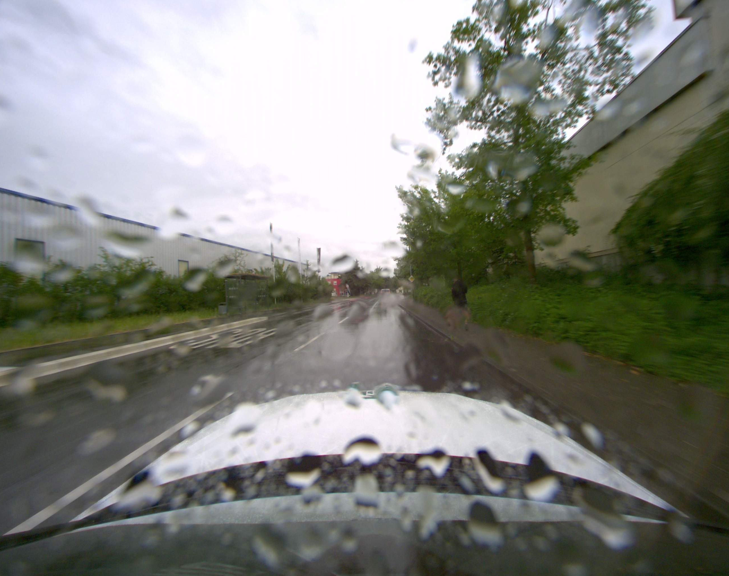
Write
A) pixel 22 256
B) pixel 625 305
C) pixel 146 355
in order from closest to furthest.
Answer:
pixel 625 305
pixel 146 355
pixel 22 256

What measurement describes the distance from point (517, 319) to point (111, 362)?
10901 mm

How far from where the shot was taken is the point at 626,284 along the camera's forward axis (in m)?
8.15

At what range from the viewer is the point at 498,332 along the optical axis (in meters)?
8.11

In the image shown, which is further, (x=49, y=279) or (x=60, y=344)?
(x=49, y=279)

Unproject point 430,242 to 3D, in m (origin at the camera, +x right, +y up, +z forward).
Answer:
(4.46, 3.03, 18.19)

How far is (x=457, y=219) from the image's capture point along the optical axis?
1102 centimetres

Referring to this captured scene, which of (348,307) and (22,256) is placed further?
(348,307)

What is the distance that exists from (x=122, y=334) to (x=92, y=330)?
0.92 m

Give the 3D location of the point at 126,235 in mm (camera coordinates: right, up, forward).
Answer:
(-14200, 3117, 16634)

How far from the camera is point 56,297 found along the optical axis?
11073 millimetres

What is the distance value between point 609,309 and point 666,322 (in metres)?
1.73

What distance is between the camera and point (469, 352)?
645 cm

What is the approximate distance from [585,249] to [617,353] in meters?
9.09

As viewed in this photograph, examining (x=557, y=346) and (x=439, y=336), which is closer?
(x=557, y=346)

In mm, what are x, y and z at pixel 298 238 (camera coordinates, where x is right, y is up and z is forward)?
(-7501, 5567, 31421)

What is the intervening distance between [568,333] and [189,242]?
23.8 meters

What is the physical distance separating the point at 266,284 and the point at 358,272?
4422 centimetres

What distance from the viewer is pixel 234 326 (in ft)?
41.0

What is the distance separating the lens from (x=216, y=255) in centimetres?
2394

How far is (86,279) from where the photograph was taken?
1132cm

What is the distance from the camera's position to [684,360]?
12.0 ft

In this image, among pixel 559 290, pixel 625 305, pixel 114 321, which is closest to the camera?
pixel 625 305
